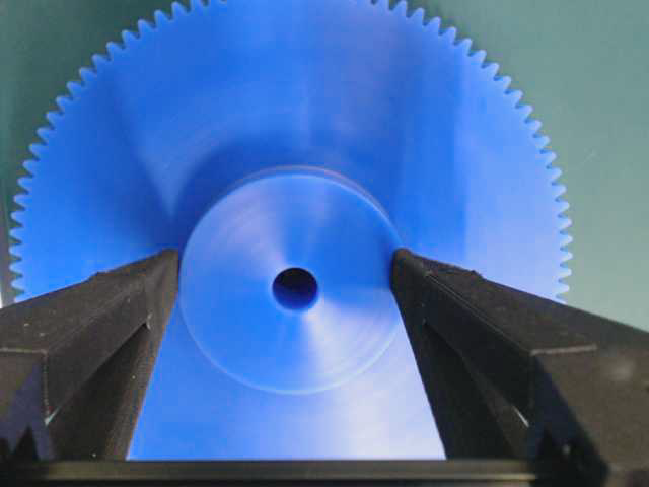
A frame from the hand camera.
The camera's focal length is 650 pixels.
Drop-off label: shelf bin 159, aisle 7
**The raised hub at [288, 336] is how far from the camera in inches? Round it.**
6 inches

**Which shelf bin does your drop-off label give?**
The label gives shelf bin 159.

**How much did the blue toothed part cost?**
I can't tell from a photo.

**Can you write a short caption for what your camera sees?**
A blue plastic gear with a round central hub sits between two dark gripper fingers.

**How far would I have to move to get from the raised hub at [288, 336] to the surface at [122, 373] in a straight line in inches? Round it.**
2 inches

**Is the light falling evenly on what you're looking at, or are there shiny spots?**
There are shiny spots, with bright reflections on the blue surface.

**Which one's nearer, the surface at [309, 256] or the surface at [104, 396]?**
the surface at [104, 396]

